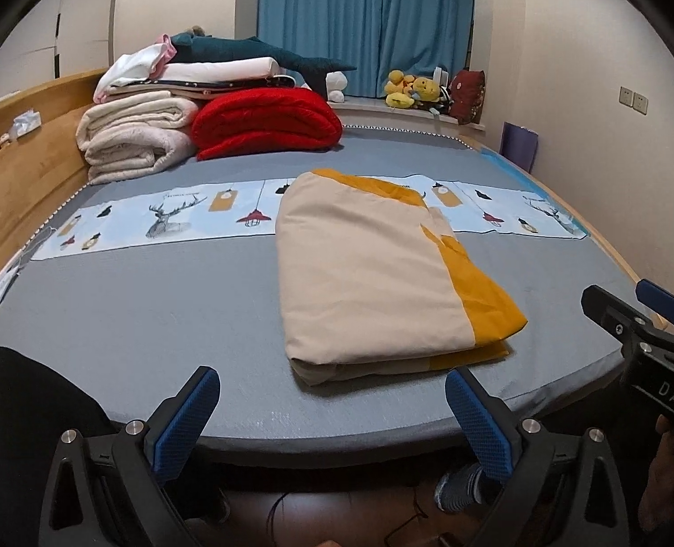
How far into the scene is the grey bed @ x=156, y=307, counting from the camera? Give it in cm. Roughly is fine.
Roughly 38 cm
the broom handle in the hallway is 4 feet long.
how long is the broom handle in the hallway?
the broom handle is 4 feet long.
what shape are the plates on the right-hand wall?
they're roughly square.
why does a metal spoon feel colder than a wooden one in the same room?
metal conducts heat away from your hand faster than wood does.
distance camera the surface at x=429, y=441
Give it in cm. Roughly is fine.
Roughly 26 cm
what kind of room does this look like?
it looks like a bedroom with a big bed in it.
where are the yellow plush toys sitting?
they're on the window ledge, next to the curtains.
